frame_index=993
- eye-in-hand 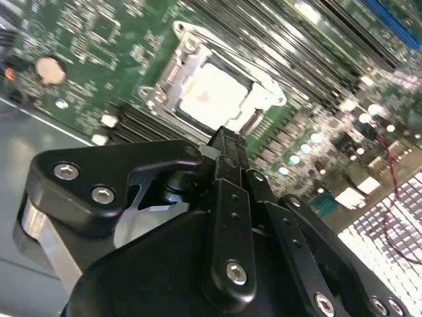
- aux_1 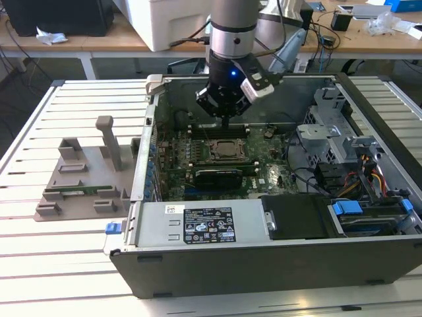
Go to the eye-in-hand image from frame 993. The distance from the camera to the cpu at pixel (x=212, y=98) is 206 millimetres.
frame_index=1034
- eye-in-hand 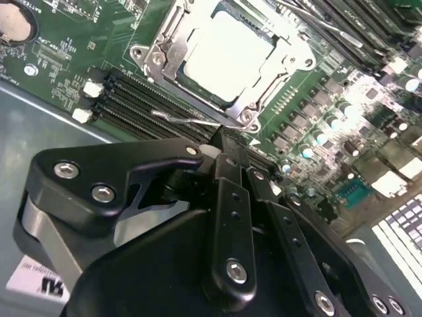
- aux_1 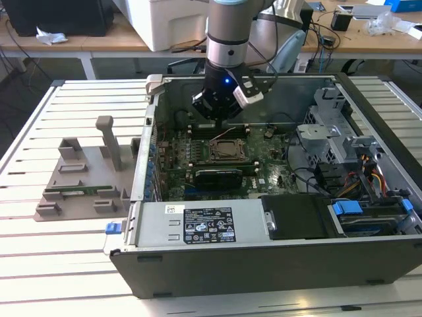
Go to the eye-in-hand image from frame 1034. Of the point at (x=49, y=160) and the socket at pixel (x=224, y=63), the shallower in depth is the point at (x=49, y=160).
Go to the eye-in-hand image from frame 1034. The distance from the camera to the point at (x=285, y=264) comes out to 77 millimetres.
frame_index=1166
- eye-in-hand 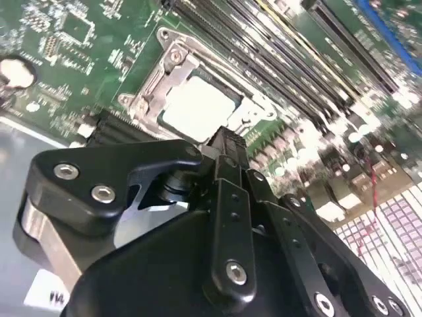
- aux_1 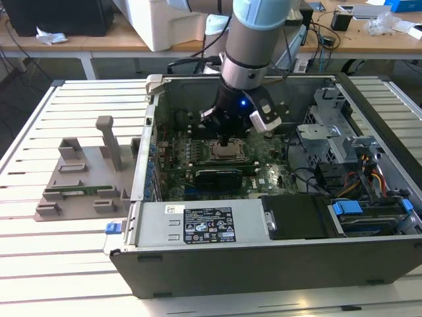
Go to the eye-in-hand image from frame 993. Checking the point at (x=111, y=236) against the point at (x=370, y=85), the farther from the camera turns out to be the point at (x=370, y=85).
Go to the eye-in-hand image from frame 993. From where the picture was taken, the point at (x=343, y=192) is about 230 millimetres away.
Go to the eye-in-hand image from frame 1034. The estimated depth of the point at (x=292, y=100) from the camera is 186 millimetres.
